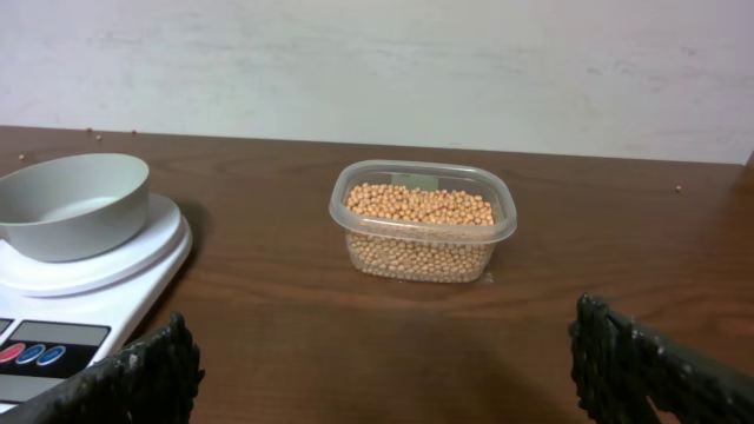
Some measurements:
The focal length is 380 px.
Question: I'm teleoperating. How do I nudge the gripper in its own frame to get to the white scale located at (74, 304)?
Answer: Move the gripper 22.4 cm to the left, 11.0 cm down and 15.4 cm forward.

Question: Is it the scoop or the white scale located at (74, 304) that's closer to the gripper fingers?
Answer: My pick is the white scale.

